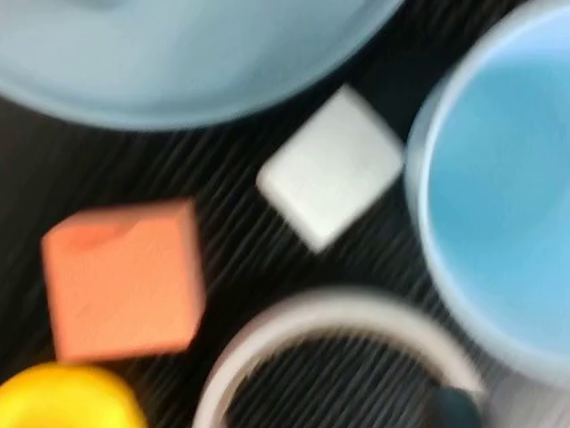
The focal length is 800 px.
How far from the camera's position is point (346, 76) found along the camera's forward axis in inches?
10.19

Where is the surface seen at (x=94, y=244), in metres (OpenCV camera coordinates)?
(-0.054, 0.009, 0.229)

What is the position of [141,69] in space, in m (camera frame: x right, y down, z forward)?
(-0.045, -0.045, 0.255)

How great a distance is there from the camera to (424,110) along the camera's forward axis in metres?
0.252

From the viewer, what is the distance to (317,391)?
0.873 ft

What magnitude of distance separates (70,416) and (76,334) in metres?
0.025

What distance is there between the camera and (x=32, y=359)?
0.854ft

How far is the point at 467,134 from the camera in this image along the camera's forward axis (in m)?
0.258

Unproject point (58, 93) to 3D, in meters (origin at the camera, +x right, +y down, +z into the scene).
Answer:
(-0.070, -0.037, 0.255)

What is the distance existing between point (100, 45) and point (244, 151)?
5.5cm

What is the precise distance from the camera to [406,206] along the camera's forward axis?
0.262 metres

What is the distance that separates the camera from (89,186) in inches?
10.20

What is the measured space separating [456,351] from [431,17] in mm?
108

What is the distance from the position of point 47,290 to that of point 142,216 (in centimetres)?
5.2

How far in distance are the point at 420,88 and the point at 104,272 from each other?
115mm

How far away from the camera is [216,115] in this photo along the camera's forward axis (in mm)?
251

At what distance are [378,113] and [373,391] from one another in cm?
9.2

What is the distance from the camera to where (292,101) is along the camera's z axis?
25.8 cm
